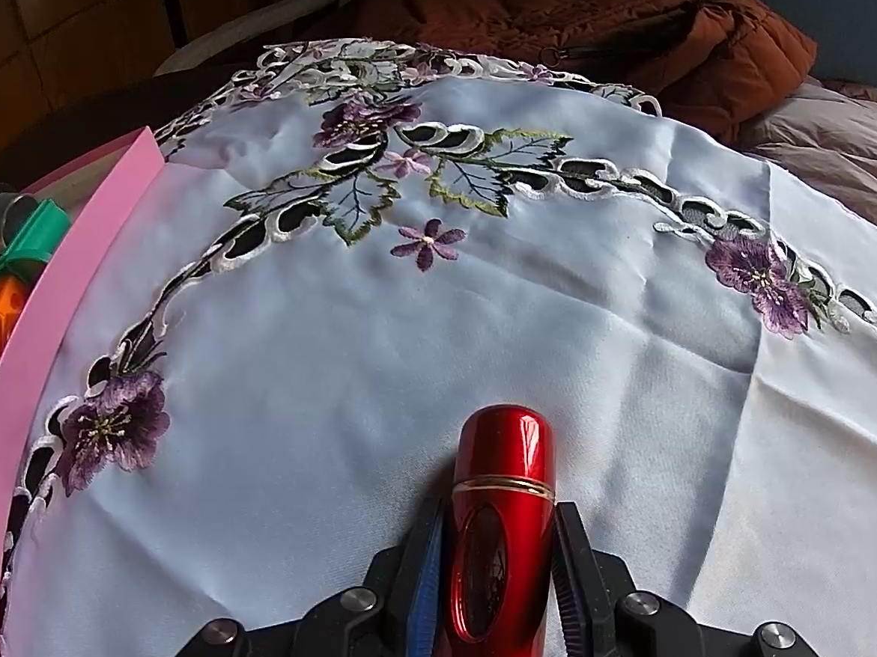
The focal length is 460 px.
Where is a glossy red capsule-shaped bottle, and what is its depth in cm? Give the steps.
Position in the image: (500, 530)
Opposite edges: (448, 544), (549, 554)
Size in the image = sqrt((549 - 448)^2 + (554 - 544)^2) = 101 px
Real size: about 2.4 cm
Distance = focal length * real size / size in the image = 460 * 2.4 / 101 = 10.9 cm
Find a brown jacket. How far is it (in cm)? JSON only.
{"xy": [713, 54], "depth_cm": 34.6}
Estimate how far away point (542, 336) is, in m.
0.154
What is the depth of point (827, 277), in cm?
19.1
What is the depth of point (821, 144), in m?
0.330
